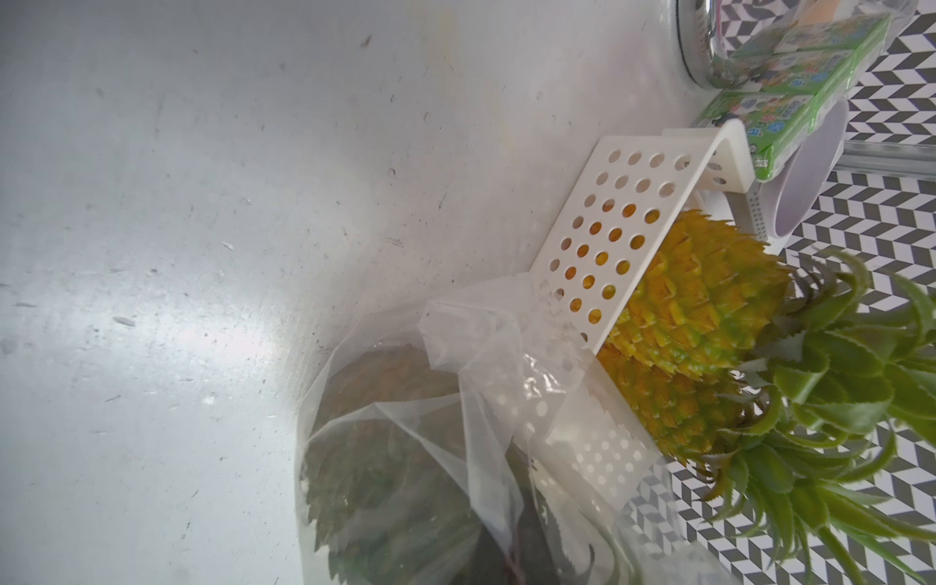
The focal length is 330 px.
Question: how far to the basket at pixel (607, 228) from the fingertips
[A] 43.9cm [B] 15.9cm [C] 31.3cm [D] 22.3cm
Answer: B

